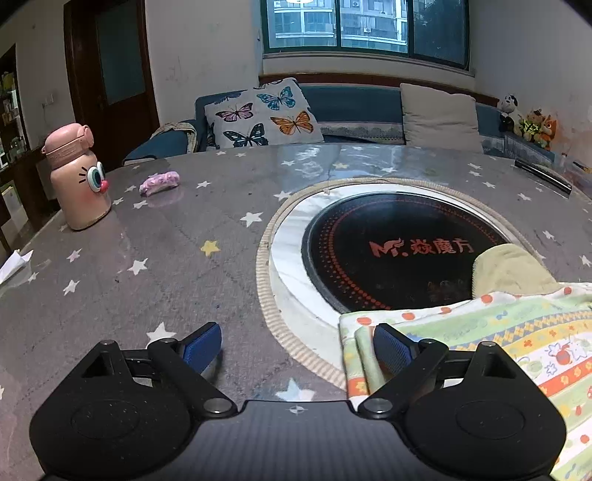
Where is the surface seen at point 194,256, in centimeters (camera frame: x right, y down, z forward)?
(-9.8, -0.3, 24.6)

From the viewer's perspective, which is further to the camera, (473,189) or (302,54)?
(302,54)

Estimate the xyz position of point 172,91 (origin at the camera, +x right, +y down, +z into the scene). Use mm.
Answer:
(-922, -1228, 1582)

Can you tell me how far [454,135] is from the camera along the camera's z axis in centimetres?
147.1

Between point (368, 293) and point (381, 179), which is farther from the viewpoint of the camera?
point (381, 179)

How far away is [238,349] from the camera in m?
0.17

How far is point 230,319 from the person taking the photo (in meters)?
0.19

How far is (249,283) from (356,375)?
0.11 m

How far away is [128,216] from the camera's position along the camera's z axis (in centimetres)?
32.3

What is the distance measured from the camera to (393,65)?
191.1 cm

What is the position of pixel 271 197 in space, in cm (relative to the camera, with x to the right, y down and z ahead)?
(-3.4, -7.6, 33.0)

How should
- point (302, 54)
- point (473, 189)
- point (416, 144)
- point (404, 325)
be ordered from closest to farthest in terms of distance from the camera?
1. point (404, 325)
2. point (473, 189)
3. point (416, 144)
4. point (302, 54)

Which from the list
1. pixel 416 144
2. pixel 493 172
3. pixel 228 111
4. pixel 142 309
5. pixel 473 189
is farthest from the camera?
pixel 416 144

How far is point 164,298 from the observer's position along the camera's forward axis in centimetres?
20.6

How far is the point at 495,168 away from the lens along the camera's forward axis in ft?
1.43

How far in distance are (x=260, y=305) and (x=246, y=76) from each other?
6.372 ft

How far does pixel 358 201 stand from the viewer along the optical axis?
0.32 metres

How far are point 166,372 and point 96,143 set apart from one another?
2.73 m

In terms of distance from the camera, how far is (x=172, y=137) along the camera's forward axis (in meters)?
1.31

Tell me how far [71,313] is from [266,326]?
191 mm

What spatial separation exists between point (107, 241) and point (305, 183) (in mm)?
271

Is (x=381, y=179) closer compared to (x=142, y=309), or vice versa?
(x=142, y=309)

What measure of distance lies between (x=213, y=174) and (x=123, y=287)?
255 mm
